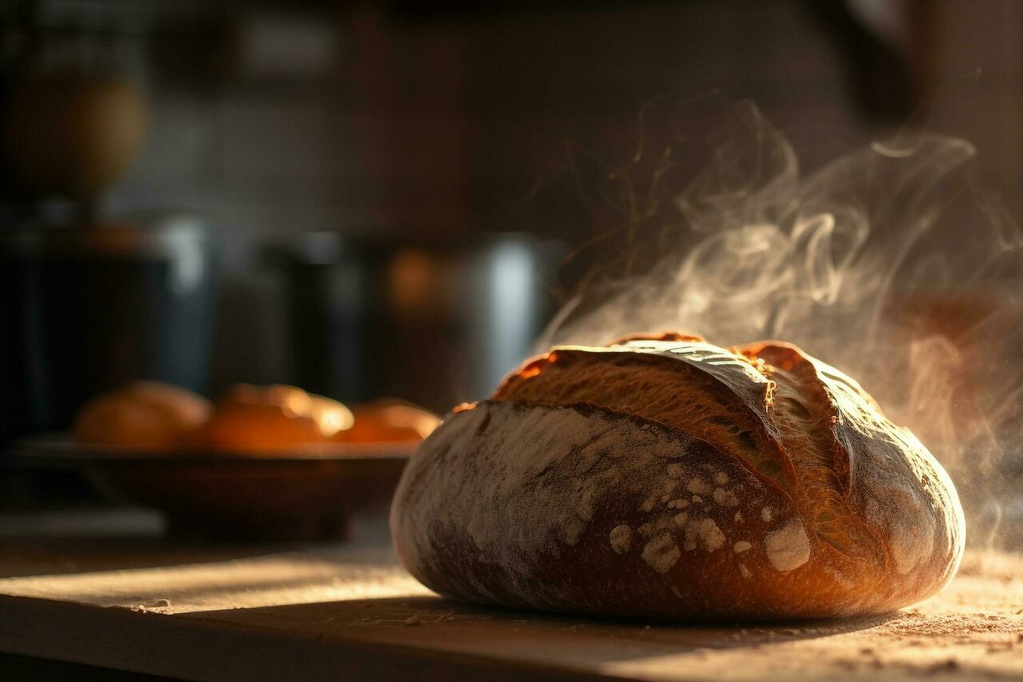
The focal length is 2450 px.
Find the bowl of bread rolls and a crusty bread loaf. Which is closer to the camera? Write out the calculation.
Bowl of bread rolls: pixel (241, 455), depth ≈ 151.3 cm
Crusty bread loaf: pixel (678, 491), depth ≈ 117.8 cm
Compare the depths: 117.8 < 151.3
Answer: crusty bread loaf
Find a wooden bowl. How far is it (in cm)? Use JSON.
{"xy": [237, 485], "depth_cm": 150.9}
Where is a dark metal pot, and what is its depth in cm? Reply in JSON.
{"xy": [413, 313], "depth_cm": 240.6}
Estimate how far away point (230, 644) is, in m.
1.171
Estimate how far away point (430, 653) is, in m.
1.106
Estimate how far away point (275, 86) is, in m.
2.811
